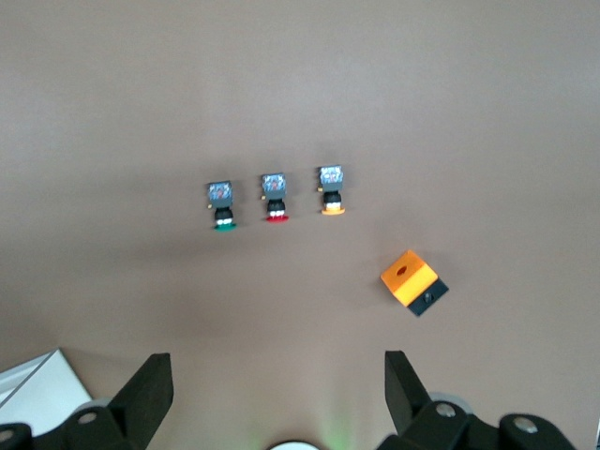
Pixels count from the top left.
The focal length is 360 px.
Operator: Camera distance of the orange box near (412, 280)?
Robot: Estimated at 57.8 cm.
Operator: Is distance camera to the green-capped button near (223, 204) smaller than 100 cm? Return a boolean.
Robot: True
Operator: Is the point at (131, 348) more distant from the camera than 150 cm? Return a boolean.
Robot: False
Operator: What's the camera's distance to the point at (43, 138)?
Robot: 55.0 cm or so.
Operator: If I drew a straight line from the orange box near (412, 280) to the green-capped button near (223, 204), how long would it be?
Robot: It comes to 32.3 cm.
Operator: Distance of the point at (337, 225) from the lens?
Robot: About 62.2 cm from the camera.
